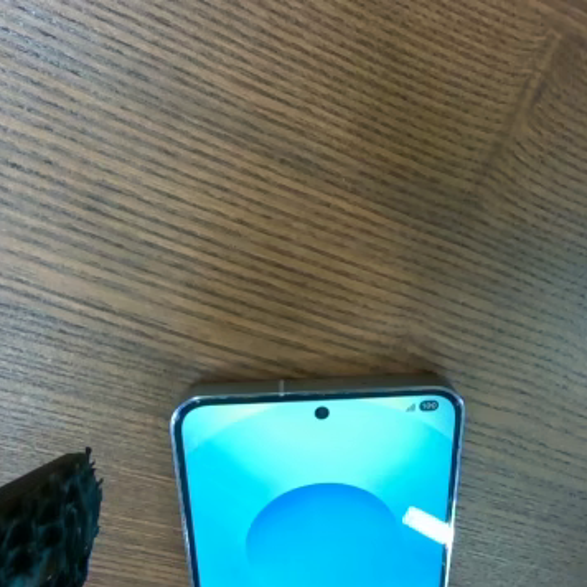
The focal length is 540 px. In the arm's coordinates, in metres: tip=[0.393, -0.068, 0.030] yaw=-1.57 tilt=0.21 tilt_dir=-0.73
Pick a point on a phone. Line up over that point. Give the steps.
Phone: pixel (317, 459)
Going straight down, the gripper lands at: (333, 399)
Error right in the image ≈ -0.004 m
Error up in the image ≈ -0.017 m
Image right, in the arm's axes = (cos(yaw), sin(yaw)) = (cos(-1.57), sin(-1.57)) = (0.001, -1.000)
Image up, in the arm's axes = (-sin(yaw), cos(yaw)) = (1.000, 0.001)
Move = error right * image right + error up * image up = -0.004 * (0.001, -1.000) + (-0.017) * (1.000, 0.001) = (-0.017, 0.004) m
Goal = tip + move = (0.393, -0.068) + (-0.017, 0.004) = (0.376, -0.064) m
Length of the move = sqrt((-0.017)^2 + 0.004^2) = 0.017 m
Lined up before moving (within 0.02 m)? 0.017 < 0.02, so yes
